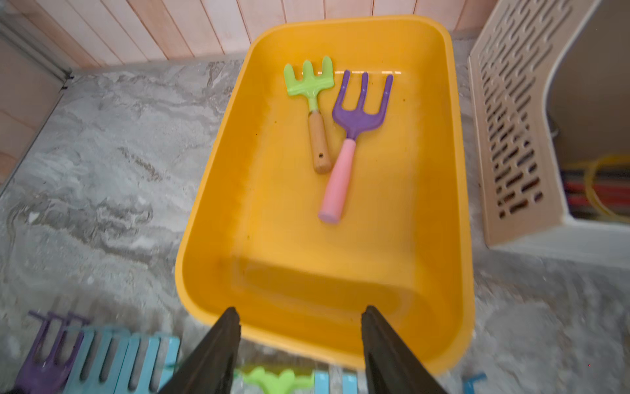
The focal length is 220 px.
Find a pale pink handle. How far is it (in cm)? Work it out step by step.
Position in the image: (333, 201)
Edges: (327, 222), (351, 139)
Span in the image = √((351 − 327)² + (222 − 139)²) = 86 px
True span ≈ 10.2 cm
Distance = focal length × true span / span in the image = 220 × 10.2 / 86 = 26.1 cm
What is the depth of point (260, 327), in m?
0.18
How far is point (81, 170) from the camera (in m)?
0.38
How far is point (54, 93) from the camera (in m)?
0.48
